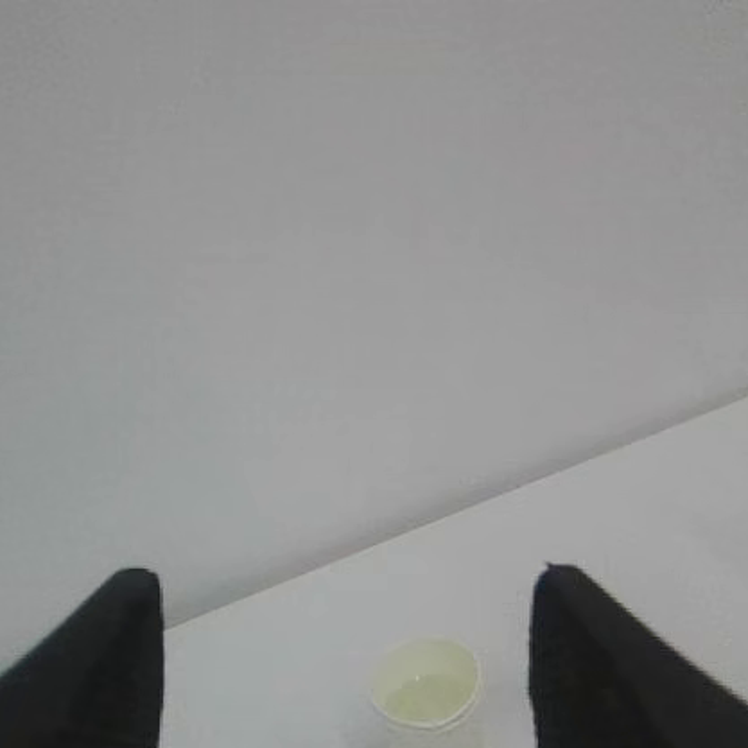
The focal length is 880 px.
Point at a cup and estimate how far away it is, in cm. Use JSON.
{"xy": [427, 680], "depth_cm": 55.0}
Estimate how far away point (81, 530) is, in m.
0.72
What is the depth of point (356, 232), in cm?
69.7
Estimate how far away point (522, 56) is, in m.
0.69
